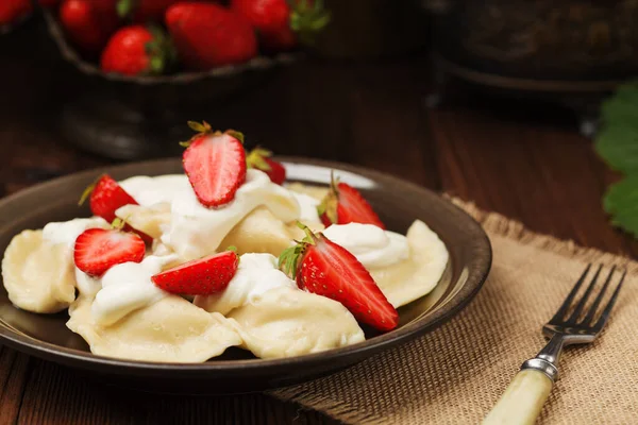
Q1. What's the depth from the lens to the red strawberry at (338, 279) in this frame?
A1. It's 57.5 centimetres away.

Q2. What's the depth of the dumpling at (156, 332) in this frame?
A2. It's 56.6 centimetres away.

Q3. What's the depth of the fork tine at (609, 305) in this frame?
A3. It's 63.7 centimetres away.

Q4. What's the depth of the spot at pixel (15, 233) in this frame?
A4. It's 65.6 centimetres away.

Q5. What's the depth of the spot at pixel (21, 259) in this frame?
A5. It's 63.6 centimetres away.

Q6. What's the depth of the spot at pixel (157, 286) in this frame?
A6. It's 57.5 centimetres away.

